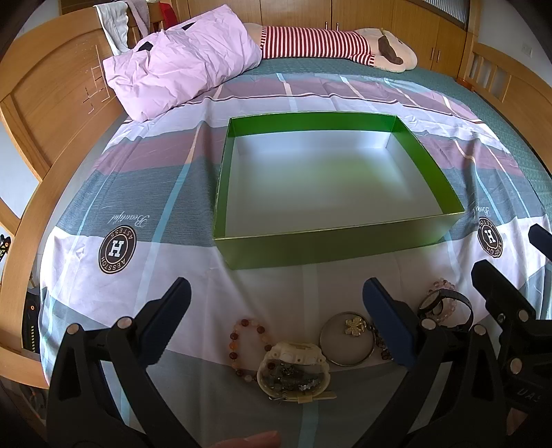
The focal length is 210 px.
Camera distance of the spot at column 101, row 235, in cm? 26.2 cm
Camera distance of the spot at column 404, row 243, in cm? 21.2 cm
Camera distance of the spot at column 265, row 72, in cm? 62.9 cm
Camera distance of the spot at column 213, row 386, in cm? 15.5 cm
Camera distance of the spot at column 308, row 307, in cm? 20.2 cm
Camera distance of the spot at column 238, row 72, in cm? 58.3 cm
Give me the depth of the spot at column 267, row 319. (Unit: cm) 19.6 cm
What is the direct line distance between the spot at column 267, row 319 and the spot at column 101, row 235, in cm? 29.7 cm
